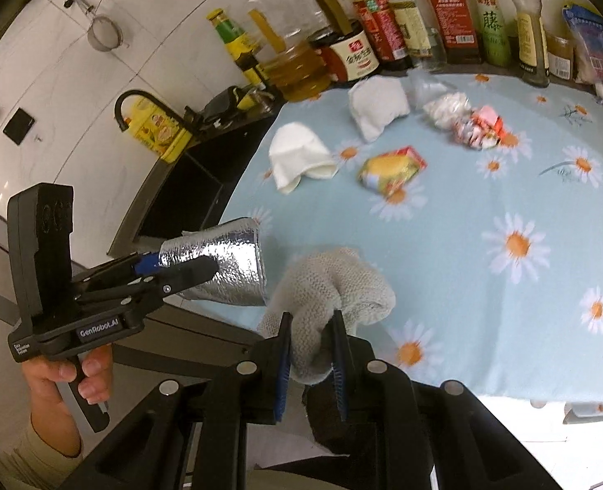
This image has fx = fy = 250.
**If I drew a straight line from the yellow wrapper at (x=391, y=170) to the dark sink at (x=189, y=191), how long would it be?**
Roughly 66.8 centimetres.

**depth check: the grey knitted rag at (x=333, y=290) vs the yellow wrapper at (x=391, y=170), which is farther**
The yellow wrapper.

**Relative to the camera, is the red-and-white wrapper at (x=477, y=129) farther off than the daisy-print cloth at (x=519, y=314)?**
Yes.

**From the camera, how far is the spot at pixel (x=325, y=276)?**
Roughly 13.1 centimetres.

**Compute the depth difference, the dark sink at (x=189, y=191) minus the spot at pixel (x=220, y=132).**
Roughly 12.9 centimetres.

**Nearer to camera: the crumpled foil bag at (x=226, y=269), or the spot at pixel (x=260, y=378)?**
The spot at pixel (x=260, y=378).

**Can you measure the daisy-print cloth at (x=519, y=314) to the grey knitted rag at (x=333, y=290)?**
Roughly 15.4 centimetres.

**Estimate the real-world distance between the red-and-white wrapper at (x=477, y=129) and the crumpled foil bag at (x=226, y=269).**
Roughly 26.9 centimetres.

